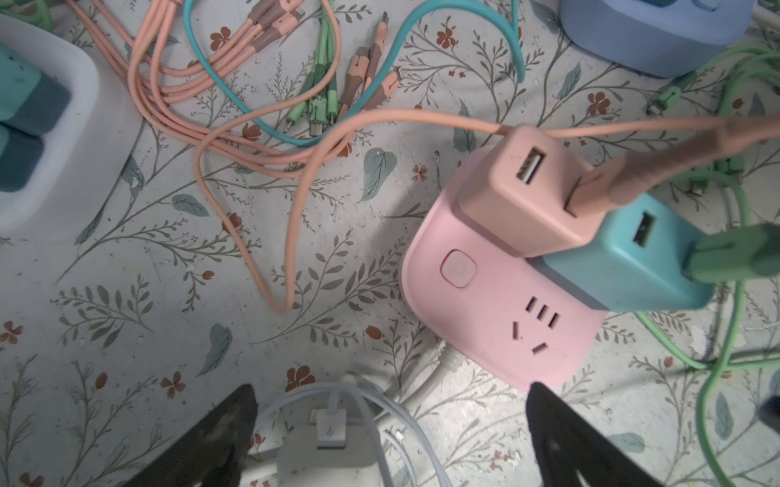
Which side of the fingers is the white USB connector at column 330, row 426 on, and how far over?
Options: right: 0.027 m | left: 0.027 m
=> left: 0.027 m
What is the depth gap between the gripper fingertips and the white USB connector at column 330, row 426, along the approach direction only?
=> 0.017 m.
